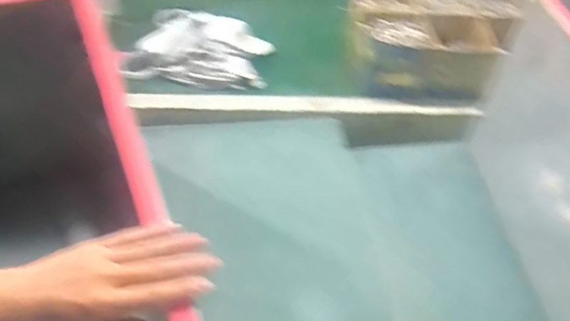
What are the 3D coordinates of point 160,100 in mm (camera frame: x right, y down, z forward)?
(-254, -121, 965)

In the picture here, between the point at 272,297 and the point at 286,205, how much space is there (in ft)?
0.57

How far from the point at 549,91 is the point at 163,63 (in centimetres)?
74.9

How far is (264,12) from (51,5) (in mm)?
775

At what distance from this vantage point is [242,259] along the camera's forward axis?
0.84 meters

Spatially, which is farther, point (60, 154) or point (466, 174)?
point (466, 174)

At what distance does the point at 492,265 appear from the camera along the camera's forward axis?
2.488 feet

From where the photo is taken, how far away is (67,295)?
0.31m

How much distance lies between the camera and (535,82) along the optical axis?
2.197 ft

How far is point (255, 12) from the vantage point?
134.5 centimetres

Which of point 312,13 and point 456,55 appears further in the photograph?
point 312,13

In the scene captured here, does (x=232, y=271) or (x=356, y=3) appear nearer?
(x=232, y=271)

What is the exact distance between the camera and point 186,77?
3.243 ft

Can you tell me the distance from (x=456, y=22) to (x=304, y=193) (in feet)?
1.62

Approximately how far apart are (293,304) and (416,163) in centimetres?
36.0

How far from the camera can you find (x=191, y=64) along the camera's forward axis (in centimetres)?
99.5

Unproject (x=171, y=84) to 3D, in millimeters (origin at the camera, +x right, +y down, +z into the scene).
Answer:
(-249, -163, 1043)

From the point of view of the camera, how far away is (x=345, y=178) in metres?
0.88

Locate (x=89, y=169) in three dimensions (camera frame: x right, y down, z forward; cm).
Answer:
(-34.5, 1.8, 82.6)

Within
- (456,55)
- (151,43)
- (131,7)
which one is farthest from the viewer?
(131,7)

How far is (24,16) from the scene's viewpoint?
0.61m

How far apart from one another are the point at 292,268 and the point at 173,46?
547 millimetres

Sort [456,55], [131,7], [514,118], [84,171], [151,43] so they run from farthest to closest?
[131,7], [151,43], [456,55], [84,171], [514,118]
